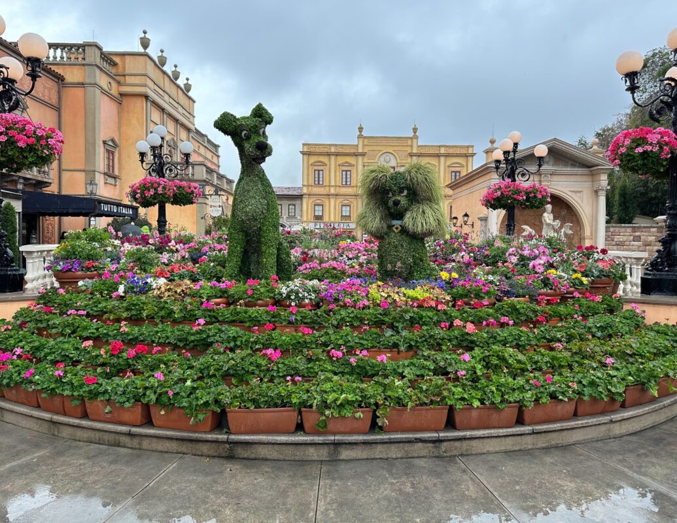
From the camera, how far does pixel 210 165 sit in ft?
131

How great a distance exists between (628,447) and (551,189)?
2119 centimetres

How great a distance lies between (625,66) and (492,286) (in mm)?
5430

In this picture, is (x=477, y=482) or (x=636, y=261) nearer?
(x=477, y=482)

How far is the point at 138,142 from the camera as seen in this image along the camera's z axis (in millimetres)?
11336

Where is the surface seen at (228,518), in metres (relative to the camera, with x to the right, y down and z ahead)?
(-0.69, 1.61, 2.56)

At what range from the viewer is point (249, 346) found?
4207 mm

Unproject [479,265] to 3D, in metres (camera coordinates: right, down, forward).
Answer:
(3.03, 0.08, 8.76)

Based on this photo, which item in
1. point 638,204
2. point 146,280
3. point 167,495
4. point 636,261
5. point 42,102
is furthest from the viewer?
point 638,204

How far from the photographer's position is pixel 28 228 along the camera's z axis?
19031mm

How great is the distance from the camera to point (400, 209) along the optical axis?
5891mm

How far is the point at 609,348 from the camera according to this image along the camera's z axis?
446 centimetres

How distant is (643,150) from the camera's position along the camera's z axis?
7.27 m

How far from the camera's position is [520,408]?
365 centimetres

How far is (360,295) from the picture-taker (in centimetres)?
511

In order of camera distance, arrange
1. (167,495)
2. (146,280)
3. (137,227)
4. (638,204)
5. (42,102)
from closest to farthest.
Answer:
(167,495) < (146,280) < (137,227) < (42,102) < (638,204)

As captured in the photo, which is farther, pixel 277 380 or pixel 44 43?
pixel 44 43

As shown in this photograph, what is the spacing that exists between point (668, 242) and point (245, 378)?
848 centimetres

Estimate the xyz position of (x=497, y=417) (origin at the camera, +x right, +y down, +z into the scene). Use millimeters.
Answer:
(1376, 1351, 3537)

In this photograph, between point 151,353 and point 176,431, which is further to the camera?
point 151,353

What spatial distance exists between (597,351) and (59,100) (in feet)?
86.9

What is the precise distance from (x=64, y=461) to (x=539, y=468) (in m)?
3.74

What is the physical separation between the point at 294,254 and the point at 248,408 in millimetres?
5777
